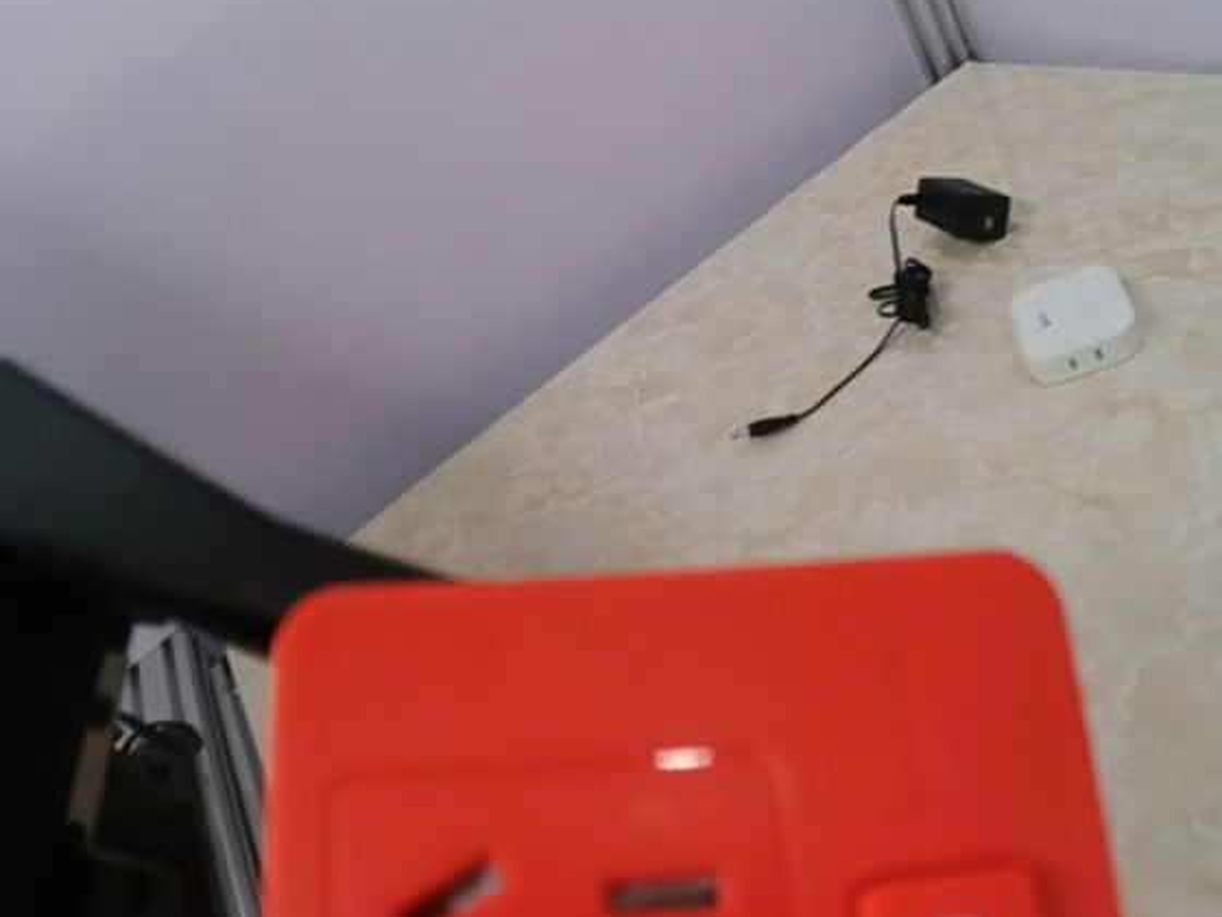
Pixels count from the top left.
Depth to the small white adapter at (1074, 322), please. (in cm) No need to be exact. It's roughly 51 cm from the lens.
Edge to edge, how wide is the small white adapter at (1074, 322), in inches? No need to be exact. About 2 in across.
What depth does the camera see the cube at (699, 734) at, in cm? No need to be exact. That's 7 cm.
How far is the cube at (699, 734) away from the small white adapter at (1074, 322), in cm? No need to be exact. ~48 cm
